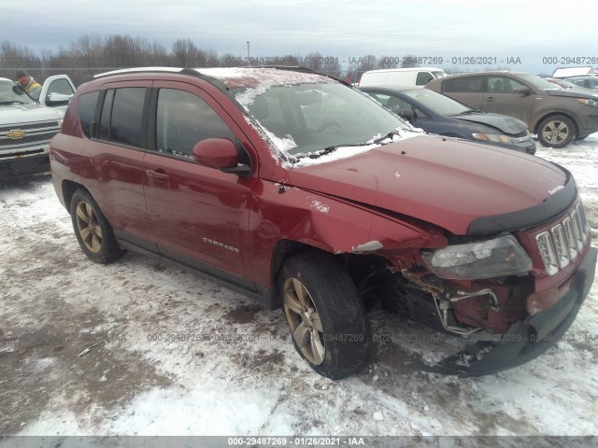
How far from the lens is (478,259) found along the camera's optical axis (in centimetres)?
200

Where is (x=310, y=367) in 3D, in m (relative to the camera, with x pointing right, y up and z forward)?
(0.08, -0.92, 2.71)

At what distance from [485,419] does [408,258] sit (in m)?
0.98

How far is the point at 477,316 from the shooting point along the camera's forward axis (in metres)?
2.17

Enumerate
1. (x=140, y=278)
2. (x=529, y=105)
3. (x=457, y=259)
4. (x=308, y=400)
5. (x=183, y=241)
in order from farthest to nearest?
(x=529, y=105) → (x=140, y=278) → (x=183, y=241) → (x=308, y=400) → (x=457, y=259)

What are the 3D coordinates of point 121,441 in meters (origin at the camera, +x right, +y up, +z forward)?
(-0.94, -1.16, 2.24)

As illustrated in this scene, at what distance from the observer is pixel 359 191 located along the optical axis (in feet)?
7.39

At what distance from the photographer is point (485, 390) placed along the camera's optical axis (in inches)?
96.3

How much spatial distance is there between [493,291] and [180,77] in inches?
102

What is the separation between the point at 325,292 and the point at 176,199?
1401 millimetres

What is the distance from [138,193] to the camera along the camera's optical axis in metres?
3.44

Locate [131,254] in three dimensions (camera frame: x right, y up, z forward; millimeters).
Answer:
(-1858, -336, 4660)

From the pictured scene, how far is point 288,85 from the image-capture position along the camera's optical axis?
3295 millimetres

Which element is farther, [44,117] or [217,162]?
[44,117]

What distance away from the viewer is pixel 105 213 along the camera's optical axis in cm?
399

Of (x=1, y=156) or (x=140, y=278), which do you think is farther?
(x=1, y=156)

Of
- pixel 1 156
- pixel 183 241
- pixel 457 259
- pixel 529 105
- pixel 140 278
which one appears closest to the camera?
pixel 457 259

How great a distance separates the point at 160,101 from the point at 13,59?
2740 cm

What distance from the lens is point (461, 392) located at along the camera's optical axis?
8.02 ft

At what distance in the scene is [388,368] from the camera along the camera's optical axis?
2666 mm

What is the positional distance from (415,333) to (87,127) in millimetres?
3504

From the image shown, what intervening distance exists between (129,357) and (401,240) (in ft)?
6.76

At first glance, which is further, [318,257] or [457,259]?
[318,257]
